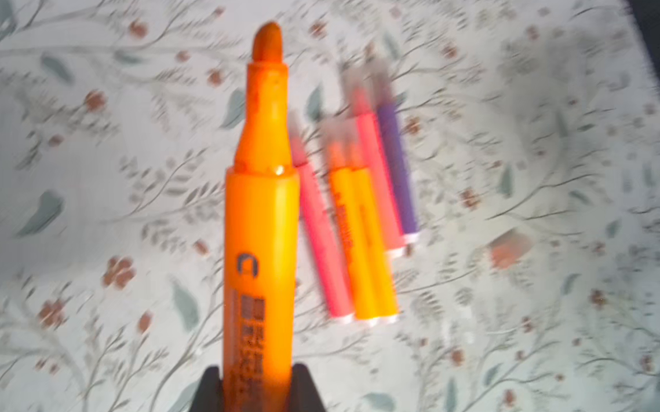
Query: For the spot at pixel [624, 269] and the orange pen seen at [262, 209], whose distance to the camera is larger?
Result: the spot at pixel [624, 269]
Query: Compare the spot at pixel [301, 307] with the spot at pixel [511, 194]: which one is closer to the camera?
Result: the spot at pixel [301, 307]
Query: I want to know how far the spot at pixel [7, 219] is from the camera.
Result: 173 mm
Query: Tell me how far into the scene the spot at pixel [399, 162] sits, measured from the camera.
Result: 303 mm
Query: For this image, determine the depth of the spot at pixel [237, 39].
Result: 257 mm
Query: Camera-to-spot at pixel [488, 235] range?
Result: 358 mm
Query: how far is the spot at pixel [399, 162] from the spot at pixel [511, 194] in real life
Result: 132 mm
